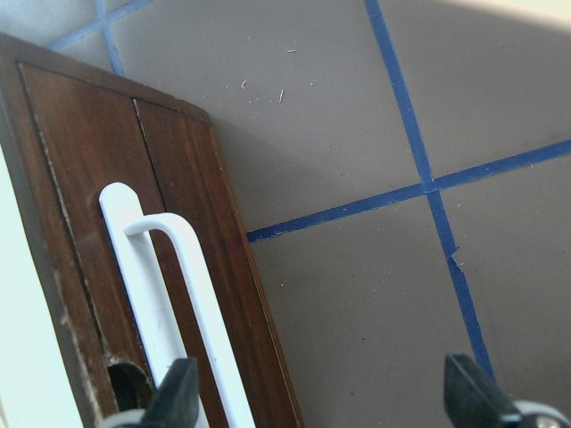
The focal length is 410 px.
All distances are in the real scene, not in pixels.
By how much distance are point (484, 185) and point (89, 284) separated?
274mm

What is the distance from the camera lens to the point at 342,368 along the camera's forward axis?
0.35m

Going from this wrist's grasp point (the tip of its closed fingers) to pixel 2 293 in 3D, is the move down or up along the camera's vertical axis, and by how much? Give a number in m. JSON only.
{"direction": "up", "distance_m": 0.029}

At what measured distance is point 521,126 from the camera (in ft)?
0.99

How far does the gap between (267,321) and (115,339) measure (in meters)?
0.18

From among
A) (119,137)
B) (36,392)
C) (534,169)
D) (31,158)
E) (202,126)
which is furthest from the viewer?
(202,126)

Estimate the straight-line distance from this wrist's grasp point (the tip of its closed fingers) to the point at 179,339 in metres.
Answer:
0.09

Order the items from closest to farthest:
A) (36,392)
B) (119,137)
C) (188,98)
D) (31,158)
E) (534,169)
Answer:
(36,392), (31,158), (119,137), (534,169), (188,98)

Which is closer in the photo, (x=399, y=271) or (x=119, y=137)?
(x=119, y=137)

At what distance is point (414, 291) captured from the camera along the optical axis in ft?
1.08

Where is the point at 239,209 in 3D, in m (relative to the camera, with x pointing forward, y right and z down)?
(0.368, -0.042, -0.005)

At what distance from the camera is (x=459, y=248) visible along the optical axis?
31.9 cm

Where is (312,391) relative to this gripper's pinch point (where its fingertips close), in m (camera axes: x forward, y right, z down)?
(0.199, 0.010, 0.095)

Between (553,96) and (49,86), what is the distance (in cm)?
32.0

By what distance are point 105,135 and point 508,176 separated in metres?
0.27

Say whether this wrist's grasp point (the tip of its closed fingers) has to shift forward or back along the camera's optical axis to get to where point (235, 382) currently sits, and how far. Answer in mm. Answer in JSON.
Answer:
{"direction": "forward", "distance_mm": 40}

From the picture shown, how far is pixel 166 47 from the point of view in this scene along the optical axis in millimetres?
379

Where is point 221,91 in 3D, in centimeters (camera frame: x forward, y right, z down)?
(36.6, -5.8, -11.0)

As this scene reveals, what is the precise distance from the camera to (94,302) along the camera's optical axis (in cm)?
17.9

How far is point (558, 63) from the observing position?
0.29 meters

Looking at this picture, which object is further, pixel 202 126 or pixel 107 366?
pixel 202 126

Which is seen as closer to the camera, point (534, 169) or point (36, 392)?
point (36, 392)

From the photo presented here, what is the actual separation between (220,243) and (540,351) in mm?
252

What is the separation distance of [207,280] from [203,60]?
24.0 centimetres

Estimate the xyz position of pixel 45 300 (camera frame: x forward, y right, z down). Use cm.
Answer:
(16.6, -9.7, 3.4)

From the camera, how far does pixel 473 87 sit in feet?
1.01

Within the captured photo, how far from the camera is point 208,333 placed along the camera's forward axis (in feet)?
0.65
